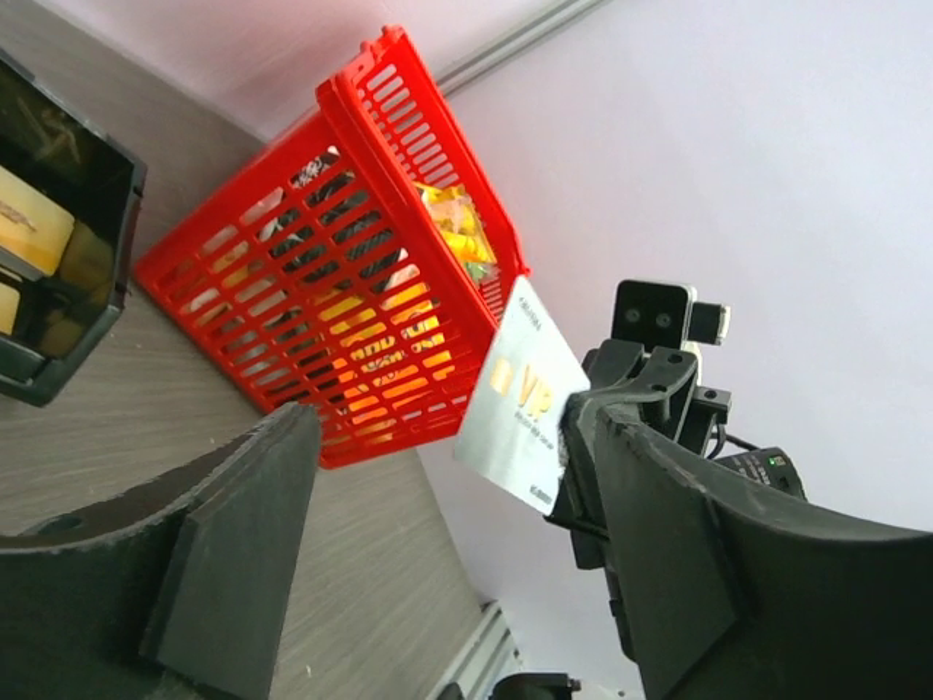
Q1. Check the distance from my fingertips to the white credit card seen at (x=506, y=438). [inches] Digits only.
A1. 1.0

